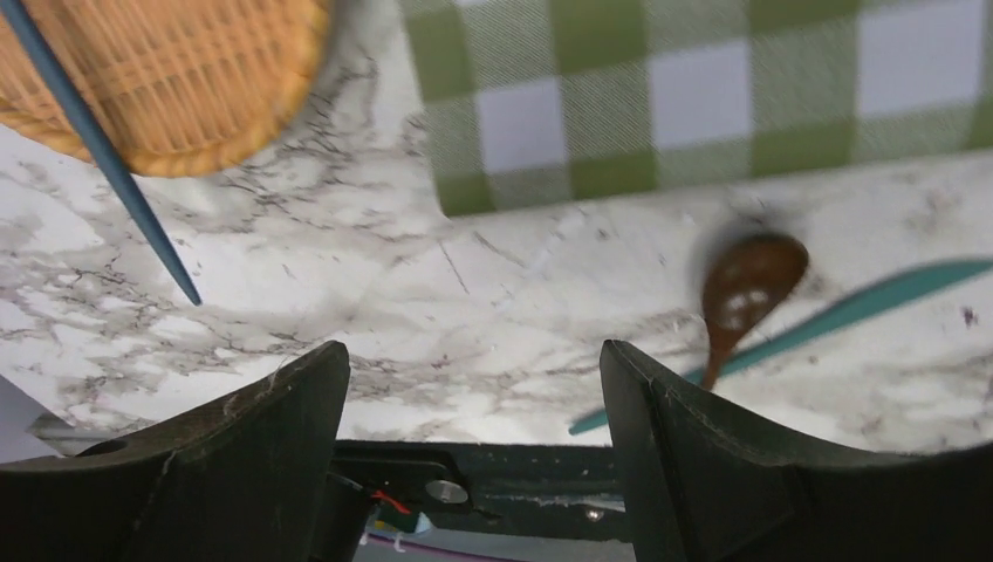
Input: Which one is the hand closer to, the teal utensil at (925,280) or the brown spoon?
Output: The closer one is the brown spoon.
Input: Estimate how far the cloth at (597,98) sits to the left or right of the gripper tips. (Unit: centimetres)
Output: 3.5 cm to the right, roughly.
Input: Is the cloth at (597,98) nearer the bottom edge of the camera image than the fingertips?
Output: No.
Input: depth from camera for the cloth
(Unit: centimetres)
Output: Its depth is about 14.3 cm.
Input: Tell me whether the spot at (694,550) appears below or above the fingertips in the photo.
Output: The spot at (694,550) appears below the fingertips in the photo.
